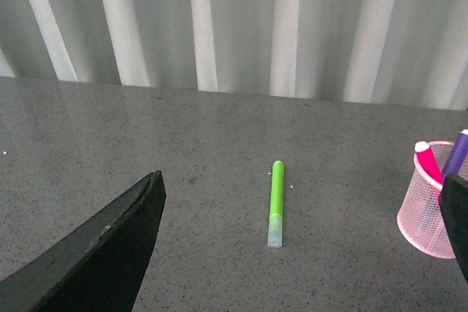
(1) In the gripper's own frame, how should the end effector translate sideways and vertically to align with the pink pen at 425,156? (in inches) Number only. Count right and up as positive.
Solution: (+6.4, -6.2)
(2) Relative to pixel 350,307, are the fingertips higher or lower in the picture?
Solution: higher
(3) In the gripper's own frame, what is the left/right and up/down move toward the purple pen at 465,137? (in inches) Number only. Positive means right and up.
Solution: (+7.4, -4.7)
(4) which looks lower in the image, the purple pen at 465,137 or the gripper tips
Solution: the gripper tips
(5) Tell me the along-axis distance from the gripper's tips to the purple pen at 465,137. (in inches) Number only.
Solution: 8.1
